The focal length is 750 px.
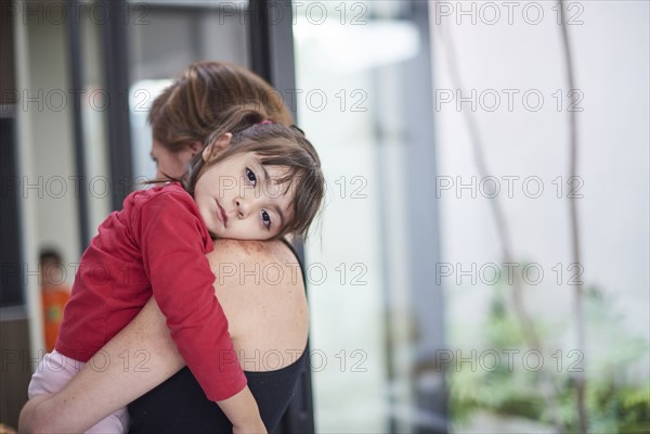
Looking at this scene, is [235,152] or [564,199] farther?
[564,199]

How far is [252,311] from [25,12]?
128 inches

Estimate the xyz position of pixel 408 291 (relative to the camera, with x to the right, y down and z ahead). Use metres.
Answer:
(0.33, 0.29, 2.97)

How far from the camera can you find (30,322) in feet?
11.6

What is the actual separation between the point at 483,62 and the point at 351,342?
3.90 ft

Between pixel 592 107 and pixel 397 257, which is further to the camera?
pixel 397 257

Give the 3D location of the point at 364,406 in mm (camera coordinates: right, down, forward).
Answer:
(155, 740, 2939)

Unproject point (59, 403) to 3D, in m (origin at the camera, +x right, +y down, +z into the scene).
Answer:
(-0.35, 0.24, 0.98)

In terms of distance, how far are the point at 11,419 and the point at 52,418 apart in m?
2.48

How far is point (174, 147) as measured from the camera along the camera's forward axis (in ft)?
4.12

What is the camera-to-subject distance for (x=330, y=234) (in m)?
2.78

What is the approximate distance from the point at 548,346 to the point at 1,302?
265 centimetres

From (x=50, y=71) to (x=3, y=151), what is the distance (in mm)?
2052

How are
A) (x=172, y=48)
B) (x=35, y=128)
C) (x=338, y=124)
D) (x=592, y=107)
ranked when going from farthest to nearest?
(x=35, y=128)
(x=172, y=48)
(x=338, y=124)
(x=592, y=107)

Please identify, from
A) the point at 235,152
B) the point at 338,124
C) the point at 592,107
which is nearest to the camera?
the point at 235,152

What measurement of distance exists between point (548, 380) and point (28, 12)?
395 cm

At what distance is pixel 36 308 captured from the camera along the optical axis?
354cm

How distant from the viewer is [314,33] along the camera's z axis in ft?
8.51

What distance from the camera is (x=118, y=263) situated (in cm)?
102

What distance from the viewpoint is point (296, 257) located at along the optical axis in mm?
1127

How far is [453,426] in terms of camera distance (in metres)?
2.77

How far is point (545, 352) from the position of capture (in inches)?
80.1

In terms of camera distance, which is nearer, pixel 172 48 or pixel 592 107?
pixel 592 107
